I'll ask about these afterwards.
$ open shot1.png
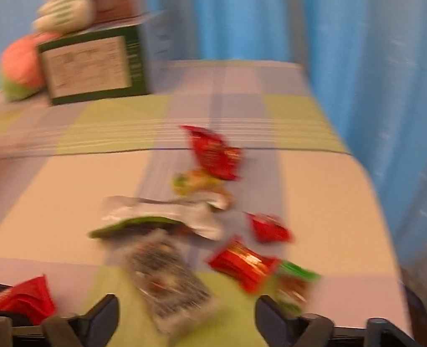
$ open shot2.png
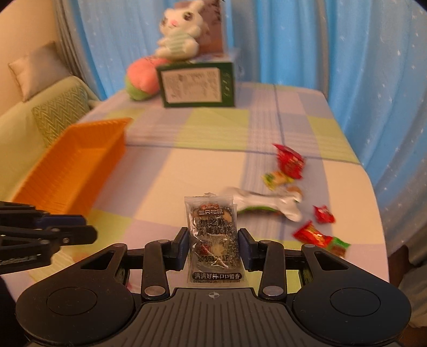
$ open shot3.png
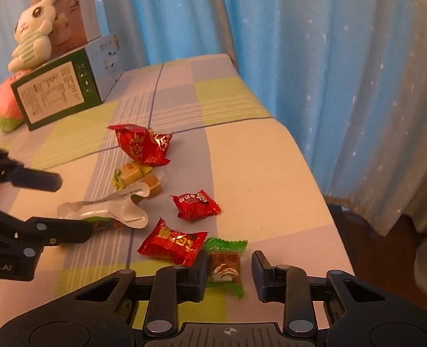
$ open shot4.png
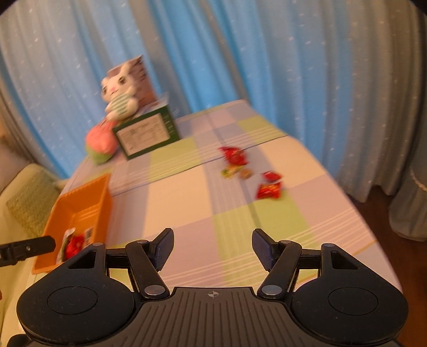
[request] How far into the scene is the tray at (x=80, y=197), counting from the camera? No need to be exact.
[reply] 483 millimetres
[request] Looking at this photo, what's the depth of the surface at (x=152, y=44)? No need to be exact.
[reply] 634 millimetres
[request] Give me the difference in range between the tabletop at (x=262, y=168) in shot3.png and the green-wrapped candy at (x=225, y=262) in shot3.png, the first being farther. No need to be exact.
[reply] 85 millimetres
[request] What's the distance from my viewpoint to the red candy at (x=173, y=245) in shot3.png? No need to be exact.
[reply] 172 millimetres
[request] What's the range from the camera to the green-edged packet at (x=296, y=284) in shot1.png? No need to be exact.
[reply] 204 millimetres
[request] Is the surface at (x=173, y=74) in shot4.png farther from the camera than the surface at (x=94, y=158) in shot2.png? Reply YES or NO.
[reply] YES
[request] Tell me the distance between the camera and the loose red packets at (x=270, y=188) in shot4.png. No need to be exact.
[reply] 356 millimetres
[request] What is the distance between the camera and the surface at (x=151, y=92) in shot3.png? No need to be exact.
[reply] 438 millimetres
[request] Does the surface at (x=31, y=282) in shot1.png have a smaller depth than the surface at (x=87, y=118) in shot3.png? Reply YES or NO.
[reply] YES
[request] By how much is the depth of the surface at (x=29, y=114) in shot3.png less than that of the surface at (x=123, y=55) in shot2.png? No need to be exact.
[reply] 581 millimetres
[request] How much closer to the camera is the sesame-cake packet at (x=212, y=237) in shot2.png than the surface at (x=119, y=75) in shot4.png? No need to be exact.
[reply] 408 millimetres
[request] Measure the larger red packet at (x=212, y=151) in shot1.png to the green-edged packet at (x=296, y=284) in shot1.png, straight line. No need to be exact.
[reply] 149 millimetres
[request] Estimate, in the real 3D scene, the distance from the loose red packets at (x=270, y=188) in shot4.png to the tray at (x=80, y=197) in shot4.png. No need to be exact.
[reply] 500 millimetres
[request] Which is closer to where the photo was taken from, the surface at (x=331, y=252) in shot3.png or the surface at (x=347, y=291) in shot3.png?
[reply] the surface at (x=347, y=291) in shot3.png
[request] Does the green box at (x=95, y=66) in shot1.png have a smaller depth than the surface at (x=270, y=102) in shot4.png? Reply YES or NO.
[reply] YES
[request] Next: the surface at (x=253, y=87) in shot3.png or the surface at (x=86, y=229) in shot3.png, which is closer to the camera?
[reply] the surface at (x=86, y=229) in shot3.png
